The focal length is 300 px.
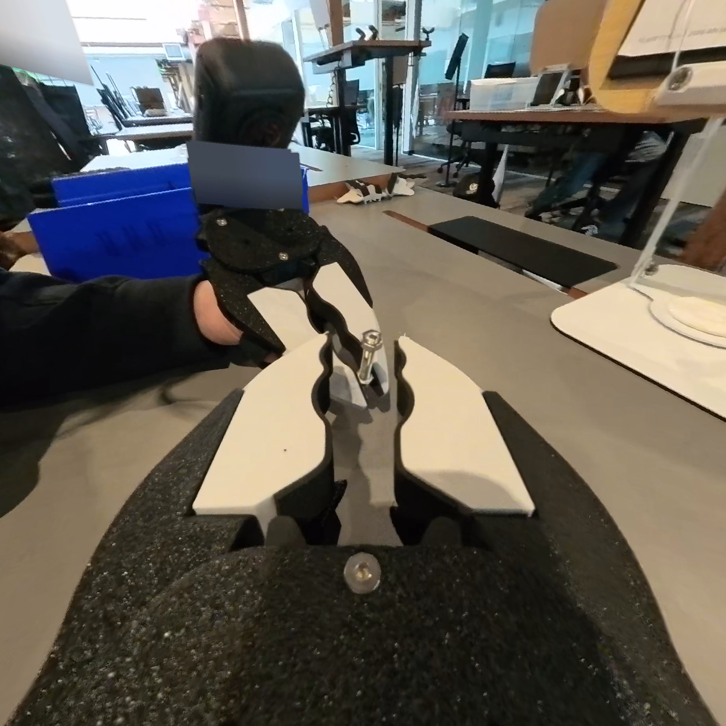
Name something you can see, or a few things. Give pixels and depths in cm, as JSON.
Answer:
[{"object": "dark sleeve", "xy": [98, 334], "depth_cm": 22.8}]

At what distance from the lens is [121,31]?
4.308 metres

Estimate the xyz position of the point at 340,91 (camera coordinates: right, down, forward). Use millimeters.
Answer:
(-246, -2972, 3337)

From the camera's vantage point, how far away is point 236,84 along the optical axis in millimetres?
121

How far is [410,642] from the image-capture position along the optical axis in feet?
0.136

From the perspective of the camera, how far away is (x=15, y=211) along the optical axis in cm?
97.5

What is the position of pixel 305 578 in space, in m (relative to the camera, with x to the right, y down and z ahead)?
(-0.009, 0.034, 0.048)

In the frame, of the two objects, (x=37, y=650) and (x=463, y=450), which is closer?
(x=463, y=450)

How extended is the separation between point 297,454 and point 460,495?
0.038 meters

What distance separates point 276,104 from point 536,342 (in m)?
0.250

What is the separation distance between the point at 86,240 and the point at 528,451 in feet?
1.357

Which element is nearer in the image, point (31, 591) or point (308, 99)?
point (31, 591)

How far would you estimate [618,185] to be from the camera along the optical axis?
3.043m

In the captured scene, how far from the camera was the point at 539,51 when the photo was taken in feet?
4.720

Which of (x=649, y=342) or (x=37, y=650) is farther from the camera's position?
(x=649, y=342)

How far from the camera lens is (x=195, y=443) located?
7.5cm

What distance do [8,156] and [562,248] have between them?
1.574m

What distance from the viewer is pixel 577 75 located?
1.589m
